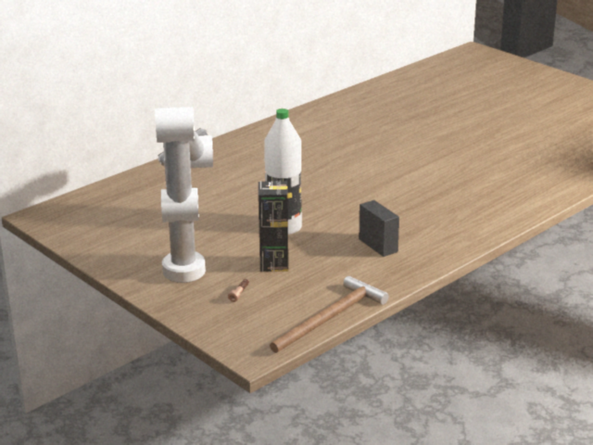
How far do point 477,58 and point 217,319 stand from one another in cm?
174.0

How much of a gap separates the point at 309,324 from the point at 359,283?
0.197 metres

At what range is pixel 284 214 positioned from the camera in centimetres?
270.0

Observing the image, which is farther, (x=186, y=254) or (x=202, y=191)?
(x=202, y=191)

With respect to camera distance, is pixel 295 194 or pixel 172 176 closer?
pixel 172 176

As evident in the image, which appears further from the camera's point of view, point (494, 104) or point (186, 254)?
point (494, 104)

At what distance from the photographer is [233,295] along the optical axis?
8.688 feet

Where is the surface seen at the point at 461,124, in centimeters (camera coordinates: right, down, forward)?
(48.5, -28.7, 349.6)

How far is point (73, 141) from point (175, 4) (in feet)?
1.493

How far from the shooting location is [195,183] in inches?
125.04

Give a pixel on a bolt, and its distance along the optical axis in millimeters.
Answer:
(238, 290), 2667 millimeters

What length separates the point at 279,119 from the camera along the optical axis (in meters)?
2.812

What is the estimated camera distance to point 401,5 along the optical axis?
3794mm

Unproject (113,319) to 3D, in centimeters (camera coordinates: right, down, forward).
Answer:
(-52.4, 27.7, 341.0)

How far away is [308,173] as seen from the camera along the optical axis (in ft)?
10.564

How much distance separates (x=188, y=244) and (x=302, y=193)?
1.650ft

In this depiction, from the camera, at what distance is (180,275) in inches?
107.06

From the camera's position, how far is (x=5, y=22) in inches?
111.31
